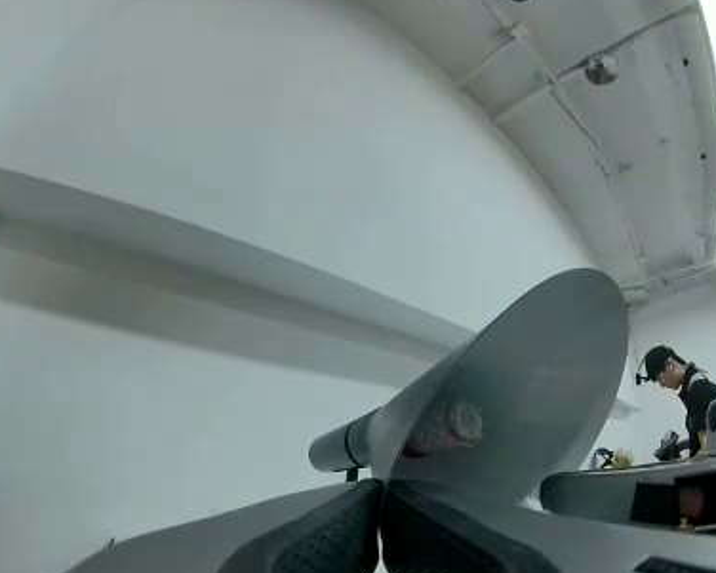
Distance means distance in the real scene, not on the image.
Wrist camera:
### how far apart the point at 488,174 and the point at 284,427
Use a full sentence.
Measured in 3D, the distance from the point at 488,174 to the point at 284,427 is 1308 mm.

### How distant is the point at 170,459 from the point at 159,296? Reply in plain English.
Straight-line distance, the point at 159,296 to the point at 170,459: 296 mm.

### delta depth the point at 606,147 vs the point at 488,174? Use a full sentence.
The point at 606,147 is more remote from the camera than the point at 488,174 by 568 mm.

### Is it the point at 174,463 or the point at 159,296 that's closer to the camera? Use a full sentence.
For the point at 174,463 versus the point at 159,296, closer to the camera is the point at 174,463.

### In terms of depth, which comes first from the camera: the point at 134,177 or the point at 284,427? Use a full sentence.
Measured from the camera, the closer of the point at 134,177 and the point at 284,427 is the point at 134,177.

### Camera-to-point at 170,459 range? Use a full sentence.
The z-distance from the camera to the point at 170,459 is 385 mm.

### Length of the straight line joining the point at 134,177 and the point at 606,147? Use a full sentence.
The Euclidean distance from the point at 134,177 to the point at 606,147 measures 2886 mm.

